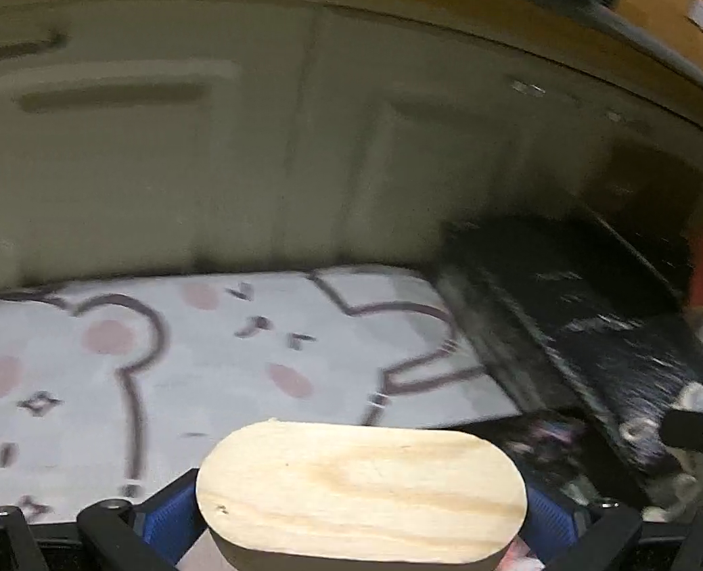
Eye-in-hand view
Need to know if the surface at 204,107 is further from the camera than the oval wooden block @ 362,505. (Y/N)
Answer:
Y
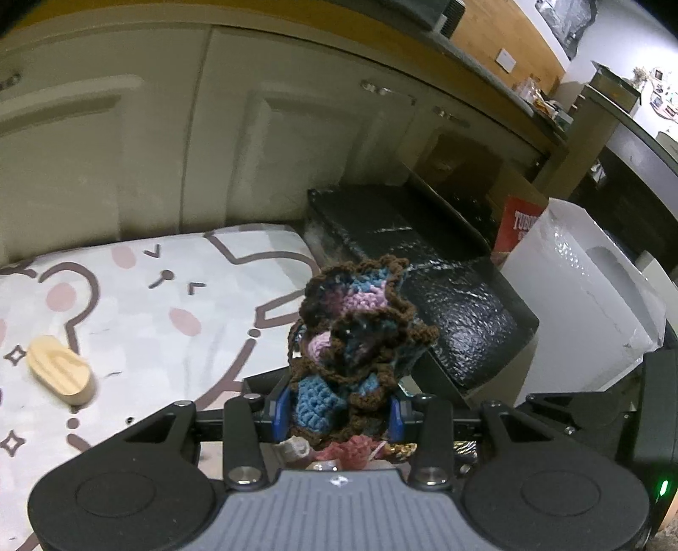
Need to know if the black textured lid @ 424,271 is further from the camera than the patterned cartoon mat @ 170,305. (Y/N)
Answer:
Y
